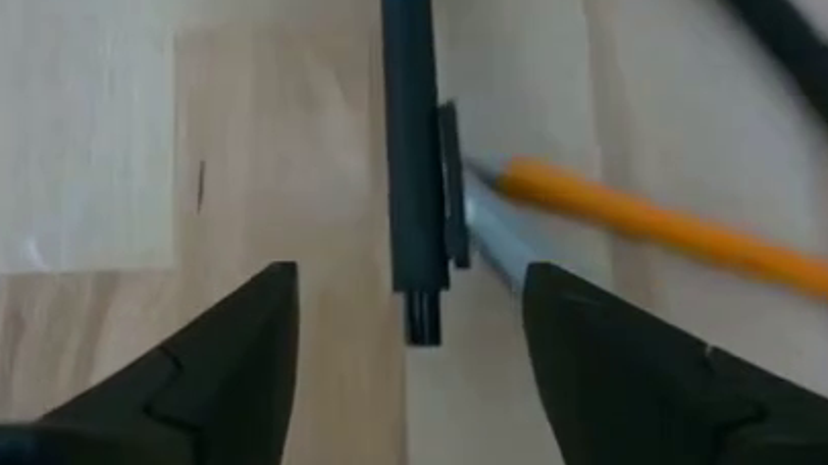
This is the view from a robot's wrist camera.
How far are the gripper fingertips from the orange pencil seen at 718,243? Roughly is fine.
7 centimeters in a straight line.

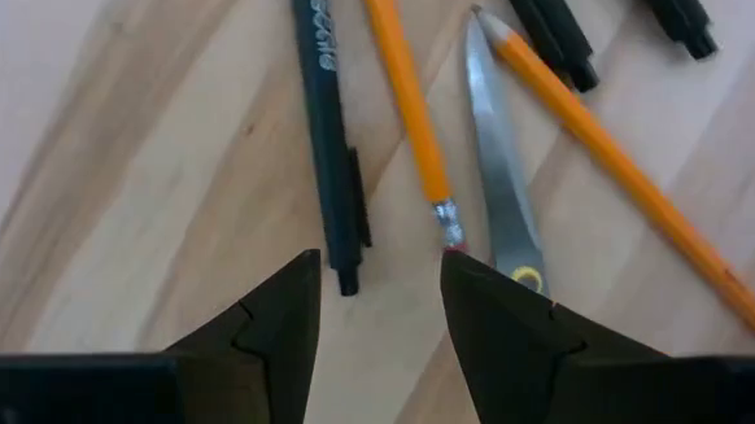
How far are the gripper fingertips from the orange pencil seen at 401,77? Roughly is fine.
6 centimeters in a straight line.

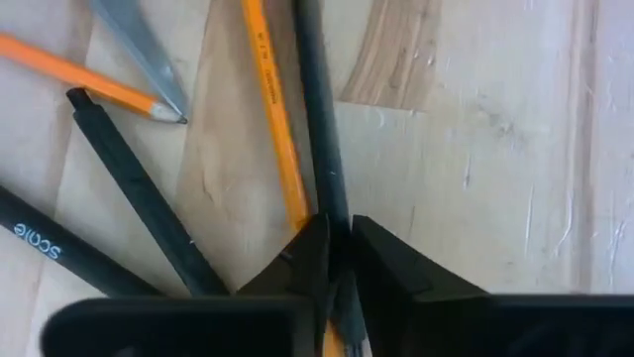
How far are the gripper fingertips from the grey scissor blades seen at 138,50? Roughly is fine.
8 centimeters in a straight line.

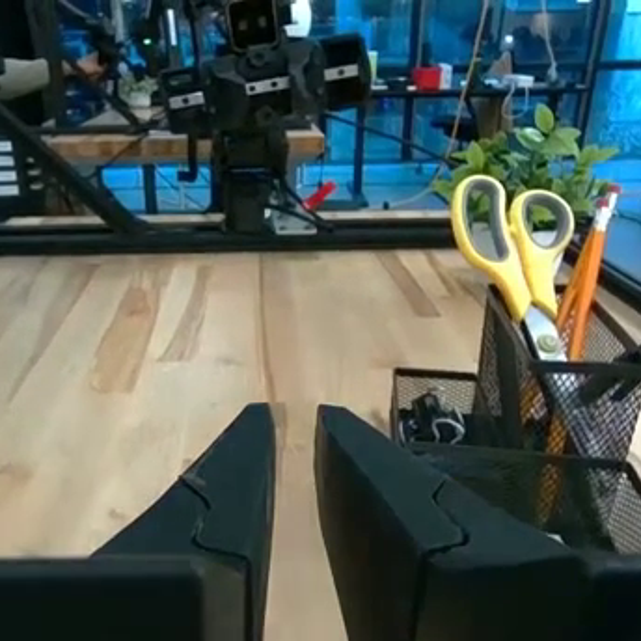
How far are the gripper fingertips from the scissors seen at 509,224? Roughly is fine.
29 centimeters in a straight line.

